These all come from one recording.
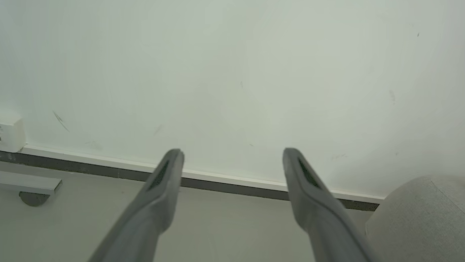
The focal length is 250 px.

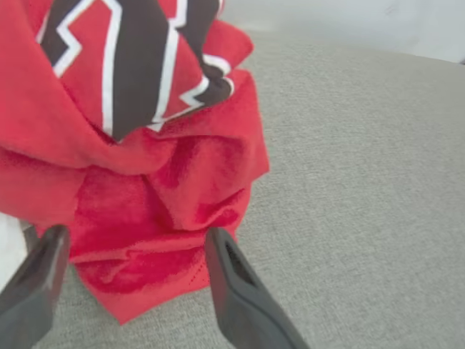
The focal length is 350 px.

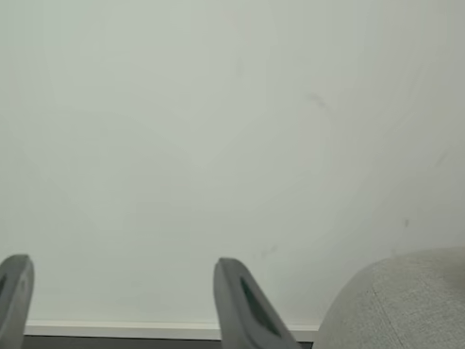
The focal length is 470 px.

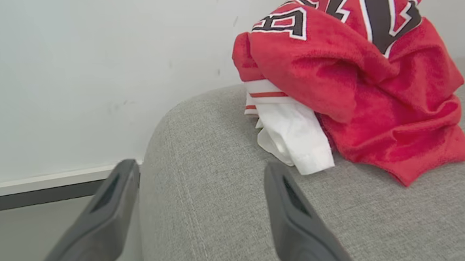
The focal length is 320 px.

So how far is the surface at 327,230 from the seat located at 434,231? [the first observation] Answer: 23 inches
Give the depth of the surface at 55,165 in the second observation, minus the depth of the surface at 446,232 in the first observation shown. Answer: -14 inches
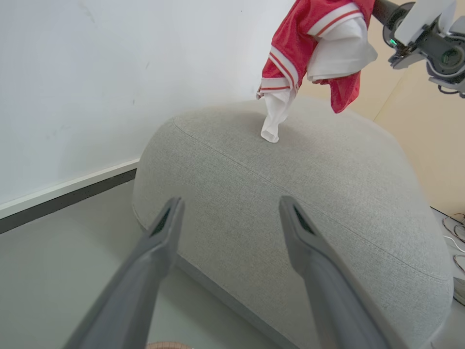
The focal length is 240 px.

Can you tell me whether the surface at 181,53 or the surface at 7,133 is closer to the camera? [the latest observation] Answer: the surface at 7,133
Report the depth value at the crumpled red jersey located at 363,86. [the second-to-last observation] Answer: 9 inches
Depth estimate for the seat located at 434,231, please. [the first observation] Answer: 19 inches
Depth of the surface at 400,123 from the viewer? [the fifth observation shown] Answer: 47 inches
